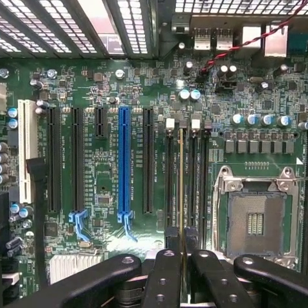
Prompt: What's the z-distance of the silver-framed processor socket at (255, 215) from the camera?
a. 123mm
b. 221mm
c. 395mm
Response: b.

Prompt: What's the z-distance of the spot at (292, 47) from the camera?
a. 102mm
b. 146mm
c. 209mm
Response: c.

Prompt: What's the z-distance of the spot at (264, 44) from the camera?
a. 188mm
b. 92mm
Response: a.

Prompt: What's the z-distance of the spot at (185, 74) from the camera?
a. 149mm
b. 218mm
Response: b.

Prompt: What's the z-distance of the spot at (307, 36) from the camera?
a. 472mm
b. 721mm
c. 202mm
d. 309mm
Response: c.

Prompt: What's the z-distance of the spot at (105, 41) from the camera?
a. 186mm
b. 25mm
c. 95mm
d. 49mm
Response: a.

